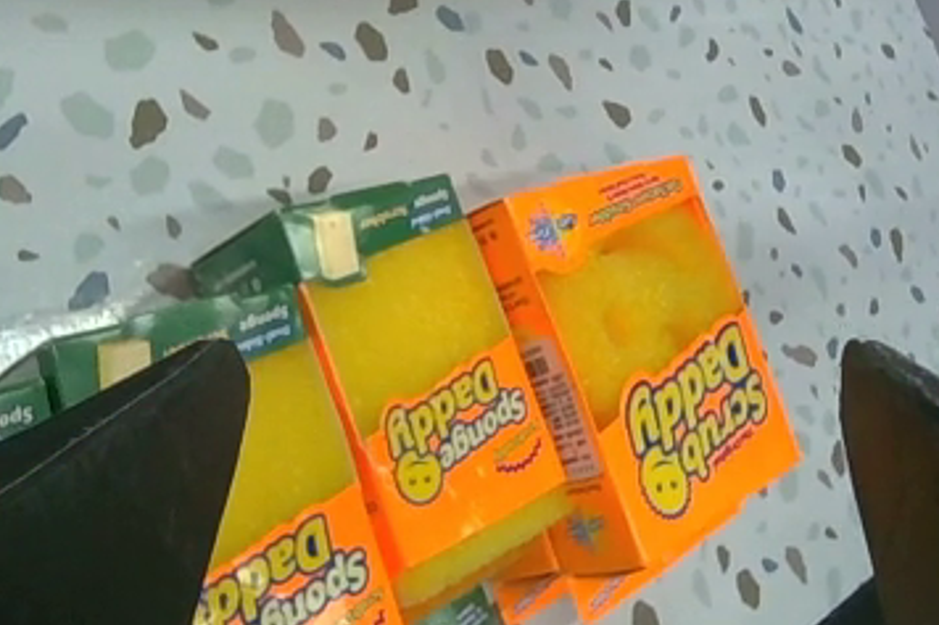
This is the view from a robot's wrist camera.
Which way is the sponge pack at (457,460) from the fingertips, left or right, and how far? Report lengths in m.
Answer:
Estimate: 0.034 m left.
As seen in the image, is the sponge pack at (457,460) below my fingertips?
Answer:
Yep.
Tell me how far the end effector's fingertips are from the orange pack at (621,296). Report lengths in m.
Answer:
0.226 m.
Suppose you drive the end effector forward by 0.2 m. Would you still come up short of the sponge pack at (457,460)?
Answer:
nope
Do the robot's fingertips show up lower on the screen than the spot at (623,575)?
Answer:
Nope.
